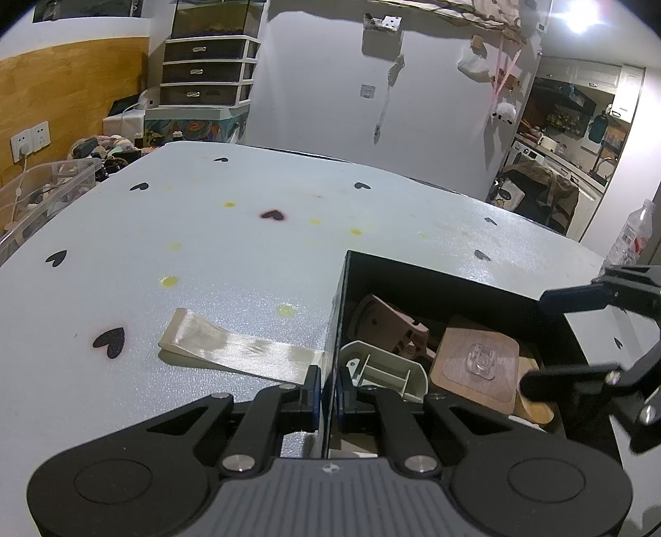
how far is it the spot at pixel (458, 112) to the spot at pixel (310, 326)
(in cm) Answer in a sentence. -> Going straight from the spot at pixel (458, 112) to the spot at pixel (310, 326) covers 123.5 cm.
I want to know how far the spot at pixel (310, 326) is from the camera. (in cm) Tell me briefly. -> The spot at pixel (310, 326) sits 24.0 cm from the camera.
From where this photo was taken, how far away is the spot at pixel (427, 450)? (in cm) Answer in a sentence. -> The spot at pixel (427, 450) appears at a camera distance of 6.4 cm.
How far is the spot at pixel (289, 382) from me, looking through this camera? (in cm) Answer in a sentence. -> The distance from the camera to the spot at pixel (289, 382) is 19.7 cm.
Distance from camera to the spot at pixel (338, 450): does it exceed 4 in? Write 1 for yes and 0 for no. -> 1
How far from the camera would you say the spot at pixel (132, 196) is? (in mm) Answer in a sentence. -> Along the camera's viewing axis, the spot at pixel (132, 196) is 341 mm out.
